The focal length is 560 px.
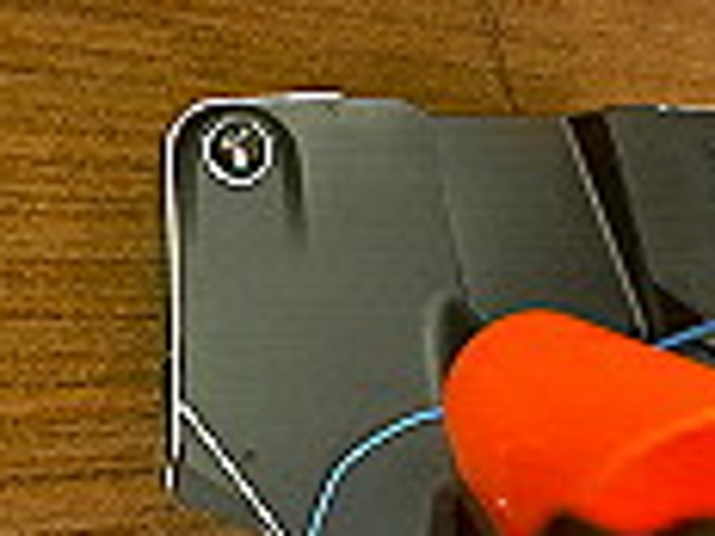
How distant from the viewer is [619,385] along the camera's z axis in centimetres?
11.9

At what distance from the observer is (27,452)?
658 mm

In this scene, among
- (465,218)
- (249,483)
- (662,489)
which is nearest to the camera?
(662,489)

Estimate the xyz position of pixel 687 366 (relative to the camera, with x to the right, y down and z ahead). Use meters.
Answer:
(0.074, 0.022, 0.122)

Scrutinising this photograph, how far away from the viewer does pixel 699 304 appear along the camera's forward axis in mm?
520

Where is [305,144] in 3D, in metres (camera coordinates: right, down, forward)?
(-0.044, -0.105, 0.476)

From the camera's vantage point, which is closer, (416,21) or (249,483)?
(249,483)

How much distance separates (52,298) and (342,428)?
0.353 metres

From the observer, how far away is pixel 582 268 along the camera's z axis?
0.534 meters

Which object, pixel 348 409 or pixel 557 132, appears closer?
pixel 348 409

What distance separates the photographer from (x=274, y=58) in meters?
0.671

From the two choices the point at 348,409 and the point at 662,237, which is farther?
the point at 662,237

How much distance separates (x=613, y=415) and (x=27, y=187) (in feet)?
2.083

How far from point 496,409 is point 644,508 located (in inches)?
1.87

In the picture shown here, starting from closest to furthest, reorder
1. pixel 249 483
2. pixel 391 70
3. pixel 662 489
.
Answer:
pixel 662 489 → pixel 249 483 → pixel 391 70

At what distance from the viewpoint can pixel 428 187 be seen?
1.594 ft

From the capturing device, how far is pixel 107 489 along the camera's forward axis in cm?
62.2

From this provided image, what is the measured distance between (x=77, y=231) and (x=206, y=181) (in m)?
0.248

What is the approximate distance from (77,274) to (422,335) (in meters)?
0.382

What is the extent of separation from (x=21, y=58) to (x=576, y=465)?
2.394ft

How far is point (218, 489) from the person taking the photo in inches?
15.53

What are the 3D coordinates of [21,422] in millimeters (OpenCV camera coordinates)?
(-382, 176, 654)

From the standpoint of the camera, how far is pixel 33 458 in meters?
0.658
